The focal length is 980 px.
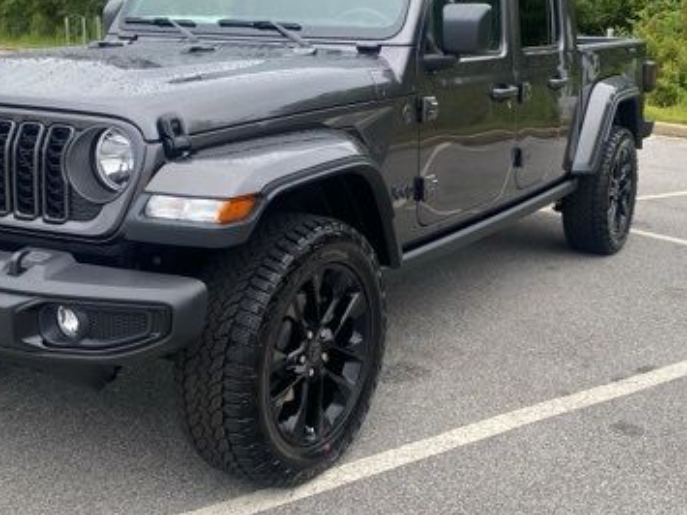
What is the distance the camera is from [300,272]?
3007mm

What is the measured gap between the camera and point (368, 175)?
11.0 feet

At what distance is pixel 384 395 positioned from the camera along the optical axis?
3899 mm

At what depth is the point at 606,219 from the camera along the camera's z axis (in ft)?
19.4

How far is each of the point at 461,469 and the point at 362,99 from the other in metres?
1.33

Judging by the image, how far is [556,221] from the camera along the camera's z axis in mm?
7012

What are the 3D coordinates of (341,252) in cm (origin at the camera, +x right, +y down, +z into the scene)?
(-1, -2, 316)

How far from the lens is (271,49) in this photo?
3.82 metres

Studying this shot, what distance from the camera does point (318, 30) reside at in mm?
3931

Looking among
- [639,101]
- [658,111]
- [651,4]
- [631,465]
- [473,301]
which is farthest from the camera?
[651,4]

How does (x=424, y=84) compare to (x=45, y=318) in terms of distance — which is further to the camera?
(x=424, y=84)

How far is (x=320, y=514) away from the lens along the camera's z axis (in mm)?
3042

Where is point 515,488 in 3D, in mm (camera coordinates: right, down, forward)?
(551, 734, 3172)

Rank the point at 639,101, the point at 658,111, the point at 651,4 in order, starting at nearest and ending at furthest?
the point at 639,101 → the point at 658,111 → the point at 651,4

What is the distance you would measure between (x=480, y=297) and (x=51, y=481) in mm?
2641

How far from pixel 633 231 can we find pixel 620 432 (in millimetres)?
3549

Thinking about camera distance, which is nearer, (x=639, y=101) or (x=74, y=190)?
(x=74, y=190)

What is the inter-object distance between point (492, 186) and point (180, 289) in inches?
88.9

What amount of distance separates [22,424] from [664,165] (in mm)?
7907

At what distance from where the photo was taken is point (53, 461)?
3.36 m

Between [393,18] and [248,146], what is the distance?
44.7 inches

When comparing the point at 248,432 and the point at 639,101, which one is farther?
the point at 639,101

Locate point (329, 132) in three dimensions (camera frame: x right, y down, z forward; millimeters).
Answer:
(-46, -427, 3319)
